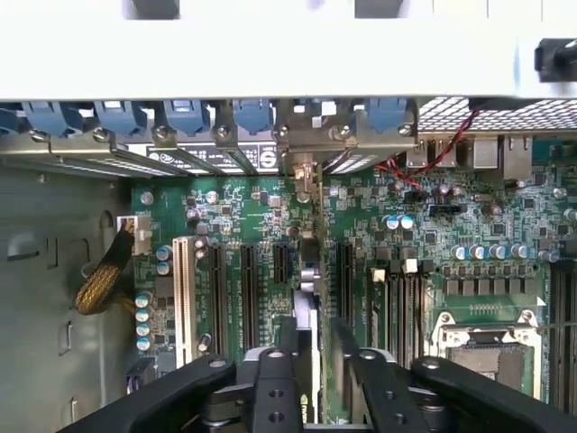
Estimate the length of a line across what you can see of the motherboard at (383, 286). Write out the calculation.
Actual size ≈ 27.5 cm
Endpoints: (137, 311), (557, 270)
Size in the image = sqrt((557 - 137)^2 + (311 - 270)^2) = 422 px
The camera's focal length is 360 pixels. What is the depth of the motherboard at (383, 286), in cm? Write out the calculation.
Depth = focal length * actual size / size in the image = 360 * 27.5 / 422 = 23.5 cm
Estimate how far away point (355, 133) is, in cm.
11.8
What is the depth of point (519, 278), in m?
0.232
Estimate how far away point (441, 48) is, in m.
0.077
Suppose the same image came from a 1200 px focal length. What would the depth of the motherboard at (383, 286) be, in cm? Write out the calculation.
Depth = focal length * actual size / size in the image = 1200 * 27.5 / 422 = 78.2 cm
